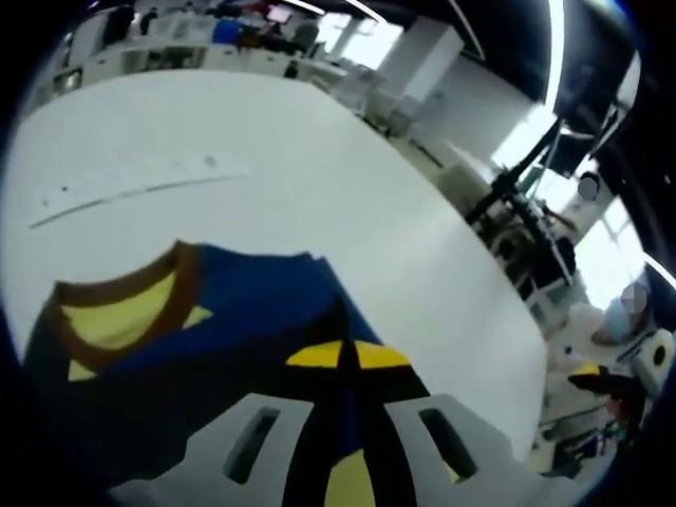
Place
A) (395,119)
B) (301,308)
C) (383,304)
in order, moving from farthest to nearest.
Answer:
(395,119)
(383,304)
(301,308)

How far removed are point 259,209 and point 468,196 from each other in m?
1.771

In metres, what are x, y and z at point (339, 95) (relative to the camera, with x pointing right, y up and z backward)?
(-0.060, 1.330, -1.643)

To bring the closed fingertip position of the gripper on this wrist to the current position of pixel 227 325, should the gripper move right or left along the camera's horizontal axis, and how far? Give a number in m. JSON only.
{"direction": "left", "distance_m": 0.075}

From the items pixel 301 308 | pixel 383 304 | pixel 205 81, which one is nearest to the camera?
pixel 301 308

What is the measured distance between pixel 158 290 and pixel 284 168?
8.37 inches

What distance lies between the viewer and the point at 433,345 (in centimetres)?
20.3

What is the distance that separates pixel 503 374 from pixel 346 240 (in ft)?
0.959

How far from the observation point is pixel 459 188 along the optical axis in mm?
1658

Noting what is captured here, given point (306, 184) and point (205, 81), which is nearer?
point (306, 184)

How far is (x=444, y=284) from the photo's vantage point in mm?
279

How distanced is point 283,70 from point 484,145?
3.841 m

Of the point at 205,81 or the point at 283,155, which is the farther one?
the point at 205,81

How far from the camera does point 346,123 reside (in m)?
0.531

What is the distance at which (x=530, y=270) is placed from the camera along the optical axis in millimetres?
1343

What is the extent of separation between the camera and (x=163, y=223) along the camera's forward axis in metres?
0.144

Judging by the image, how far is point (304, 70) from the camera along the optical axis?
97.96 inches

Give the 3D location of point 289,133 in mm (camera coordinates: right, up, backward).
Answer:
(-98, 197, -345)

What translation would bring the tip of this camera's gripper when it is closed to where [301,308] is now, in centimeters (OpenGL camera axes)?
(-3.1, 0.5, -3.5)

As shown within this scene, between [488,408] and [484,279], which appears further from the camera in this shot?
[484,279]

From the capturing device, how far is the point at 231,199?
0.199 meters

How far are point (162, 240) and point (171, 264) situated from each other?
30 millimetres

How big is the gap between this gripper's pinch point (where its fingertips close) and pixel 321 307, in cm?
4.5

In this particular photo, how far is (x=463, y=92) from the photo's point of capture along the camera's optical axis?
3.295 m

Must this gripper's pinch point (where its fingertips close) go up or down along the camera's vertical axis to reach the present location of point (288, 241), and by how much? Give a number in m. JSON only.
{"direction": "up", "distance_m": 0.056}

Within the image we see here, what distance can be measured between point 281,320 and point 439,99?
5.106 metres

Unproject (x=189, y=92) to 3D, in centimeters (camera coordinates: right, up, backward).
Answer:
(-33.4, 33.1, -30.1)
